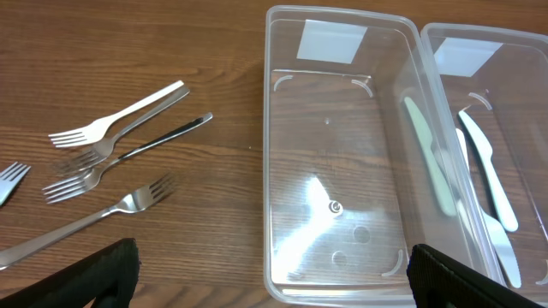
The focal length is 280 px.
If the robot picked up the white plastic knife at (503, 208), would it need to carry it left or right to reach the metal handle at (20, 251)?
left
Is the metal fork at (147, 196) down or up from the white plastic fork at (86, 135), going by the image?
down
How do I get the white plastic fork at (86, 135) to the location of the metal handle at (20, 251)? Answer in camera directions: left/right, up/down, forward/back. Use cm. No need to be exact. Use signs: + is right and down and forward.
[-3, 12, -6]
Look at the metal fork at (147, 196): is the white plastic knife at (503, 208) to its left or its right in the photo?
right
